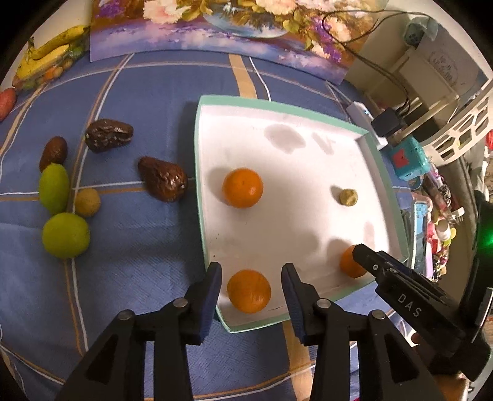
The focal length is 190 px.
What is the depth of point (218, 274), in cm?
10.4
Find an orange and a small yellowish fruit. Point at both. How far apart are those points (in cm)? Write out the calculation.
Orange: pixel (249, 291), depth ≈ 12.5 cm
Small yellowish fruit: pixel (348, 196), depth ≈ 20.7 cm
Difference across the image ≈ 14.3 cm
Depth difference = 20.7 - 12.5 = 8.2 cm
Straight-line distance = √(difference across the image² + depth difference²) = √(14.3² + 8.2²) = 16.5 cm
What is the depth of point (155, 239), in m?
0.15
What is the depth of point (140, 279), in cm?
13.3
